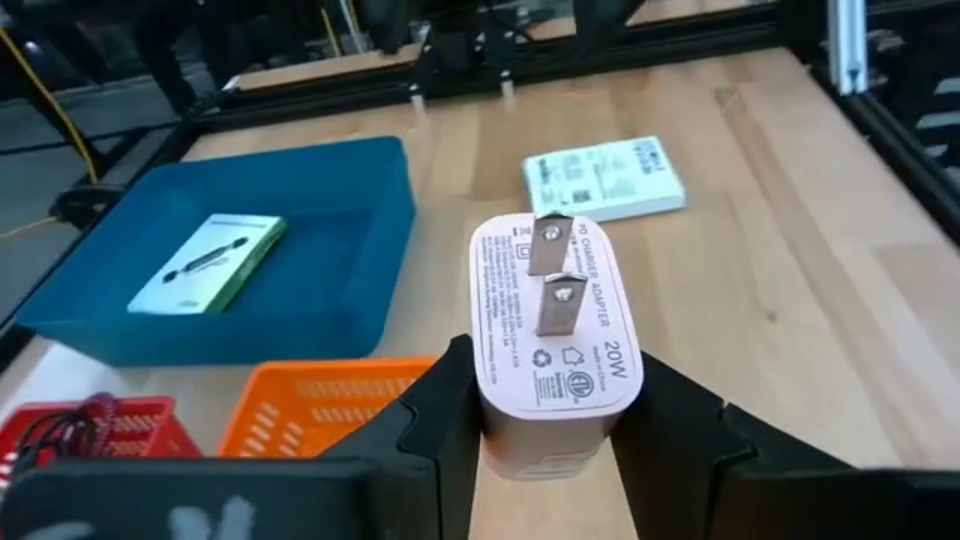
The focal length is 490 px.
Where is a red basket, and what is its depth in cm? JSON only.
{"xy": [155, 422], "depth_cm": 28.2}
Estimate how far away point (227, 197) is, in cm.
46.0
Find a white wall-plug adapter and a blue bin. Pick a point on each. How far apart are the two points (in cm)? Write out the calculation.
White wall-plug adapter: pixel (558, 362), depth ≈ 8.0 cm
Blue bin: pixel (305, 329), depth ≈ 30.5 cm
Gap across the image ≈ 12.6 cm
Depth gap = 30.5 - 8.0 = 22.5 cm
Straight-line distance = sqrt(gap across the image^2 + depth gap^2) = sqrt(12.6^2 + 22.5^2) = 25.8 cm
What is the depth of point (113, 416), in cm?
27.4
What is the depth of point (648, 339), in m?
0.306
